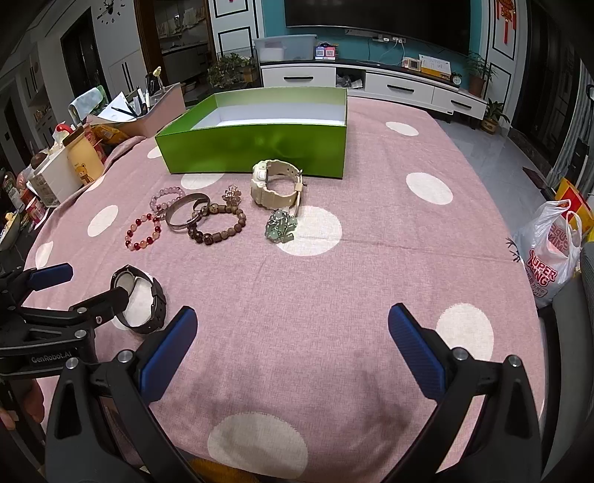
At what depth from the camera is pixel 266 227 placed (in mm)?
231

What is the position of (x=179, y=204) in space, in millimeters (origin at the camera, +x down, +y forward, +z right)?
(-48, 272, -151)

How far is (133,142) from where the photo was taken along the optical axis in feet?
1.447

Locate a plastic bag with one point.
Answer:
(549, 253)

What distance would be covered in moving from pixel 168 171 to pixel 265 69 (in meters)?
1.690

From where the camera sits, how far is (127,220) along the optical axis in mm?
267

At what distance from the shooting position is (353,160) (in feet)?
1.026

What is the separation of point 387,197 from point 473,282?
0.143 metres

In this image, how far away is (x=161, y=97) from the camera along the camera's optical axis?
1.569 ft

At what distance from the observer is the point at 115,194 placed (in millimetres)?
319

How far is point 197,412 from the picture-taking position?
0.417ft

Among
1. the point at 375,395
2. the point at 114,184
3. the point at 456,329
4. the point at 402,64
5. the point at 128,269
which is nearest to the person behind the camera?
the point at 375,395

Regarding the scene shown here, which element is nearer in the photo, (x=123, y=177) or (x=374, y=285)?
(x=374, y=285)

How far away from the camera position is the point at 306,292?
0.190 m

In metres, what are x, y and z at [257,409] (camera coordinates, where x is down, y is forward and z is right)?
(0.121, 0.131, -0.026)

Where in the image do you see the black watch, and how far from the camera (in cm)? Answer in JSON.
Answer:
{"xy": [156, 297], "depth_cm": 17.3}

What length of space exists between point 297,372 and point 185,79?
3.799 meters

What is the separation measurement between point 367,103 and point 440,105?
163.6 cm

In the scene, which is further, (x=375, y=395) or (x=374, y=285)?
(x=374, y=285)
